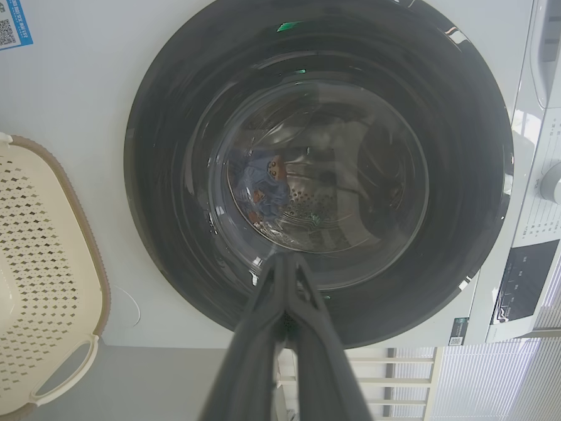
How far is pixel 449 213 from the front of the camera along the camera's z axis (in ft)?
1.18

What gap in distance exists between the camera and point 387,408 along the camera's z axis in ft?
4.83

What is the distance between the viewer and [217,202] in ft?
1.39

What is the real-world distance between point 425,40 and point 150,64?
0.30 metres

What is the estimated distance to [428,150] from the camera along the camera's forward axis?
0.35 metres

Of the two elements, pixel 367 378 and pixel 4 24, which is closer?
pixel 4 24

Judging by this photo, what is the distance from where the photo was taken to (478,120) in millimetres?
308

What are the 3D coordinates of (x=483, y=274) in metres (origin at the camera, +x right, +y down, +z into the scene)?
(0.292, 0.093, 0.422)

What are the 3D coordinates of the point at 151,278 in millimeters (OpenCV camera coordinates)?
(-208, 111, 503)

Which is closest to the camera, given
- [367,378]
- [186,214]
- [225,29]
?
[225,29]

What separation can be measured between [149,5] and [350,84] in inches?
9.34

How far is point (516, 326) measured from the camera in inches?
18.24

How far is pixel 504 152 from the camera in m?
0.32

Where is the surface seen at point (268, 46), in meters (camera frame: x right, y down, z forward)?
(-0.012, -0.172, 0.315)

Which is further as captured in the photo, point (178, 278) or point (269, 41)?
point (178, 278)

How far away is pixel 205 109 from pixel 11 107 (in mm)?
282

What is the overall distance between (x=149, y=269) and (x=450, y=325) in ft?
1.59

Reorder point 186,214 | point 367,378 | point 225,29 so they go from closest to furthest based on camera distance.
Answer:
point 225,29 < point 186,214 < point 367,378

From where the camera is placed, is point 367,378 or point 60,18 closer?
point 60,18

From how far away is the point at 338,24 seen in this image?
0.963 feet

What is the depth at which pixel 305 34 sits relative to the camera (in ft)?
1.00

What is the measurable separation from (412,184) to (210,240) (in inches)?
10.96

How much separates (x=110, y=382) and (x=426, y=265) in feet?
2.15
